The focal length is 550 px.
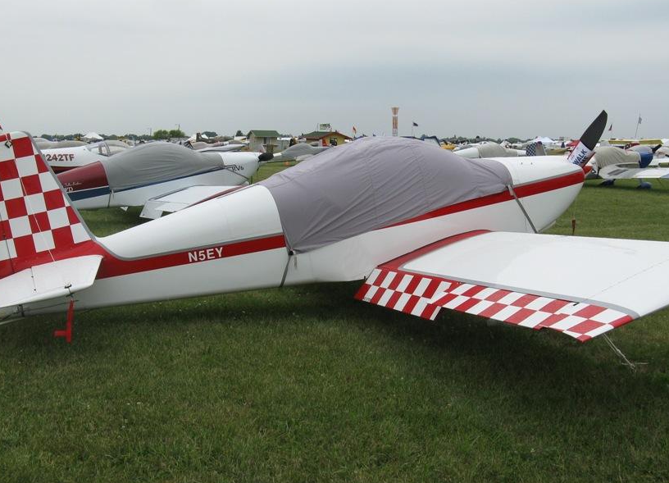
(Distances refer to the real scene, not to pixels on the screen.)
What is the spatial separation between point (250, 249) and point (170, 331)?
37.5 inches

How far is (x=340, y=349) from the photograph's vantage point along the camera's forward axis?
172 inches

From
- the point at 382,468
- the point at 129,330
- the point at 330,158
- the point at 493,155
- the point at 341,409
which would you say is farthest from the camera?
the point at 493,155

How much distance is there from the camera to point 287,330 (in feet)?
15.7

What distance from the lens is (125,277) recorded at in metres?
4.39

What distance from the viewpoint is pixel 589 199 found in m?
15.6

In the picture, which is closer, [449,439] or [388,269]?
[449,439]

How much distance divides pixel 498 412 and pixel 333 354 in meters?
1.36

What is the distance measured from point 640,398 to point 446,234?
2.32 m

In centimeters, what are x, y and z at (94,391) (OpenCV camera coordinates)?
(-154, 96, 360)

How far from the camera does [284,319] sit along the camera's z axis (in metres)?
5.11

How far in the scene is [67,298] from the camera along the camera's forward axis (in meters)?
4.24

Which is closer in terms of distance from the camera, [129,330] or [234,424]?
[234,424]

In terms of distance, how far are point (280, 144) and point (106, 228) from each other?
189 ft

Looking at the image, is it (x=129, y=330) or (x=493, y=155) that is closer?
(x=129, y=330)

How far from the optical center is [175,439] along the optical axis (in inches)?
122

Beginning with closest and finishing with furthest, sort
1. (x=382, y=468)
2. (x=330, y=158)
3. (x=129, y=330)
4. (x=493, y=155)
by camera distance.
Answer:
(x=382, y=468), (x=129, y=330), (x=330, y=158), (x=493, y=155)

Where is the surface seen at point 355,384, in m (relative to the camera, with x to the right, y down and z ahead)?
(0.14, 0.96, 3.74)

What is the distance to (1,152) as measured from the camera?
4.13m

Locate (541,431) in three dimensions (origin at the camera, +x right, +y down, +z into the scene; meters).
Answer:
(1.18, 1.08, 3.15)

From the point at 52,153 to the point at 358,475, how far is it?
14640 millimetres

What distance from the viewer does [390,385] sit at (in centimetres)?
374

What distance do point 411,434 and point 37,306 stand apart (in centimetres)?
290
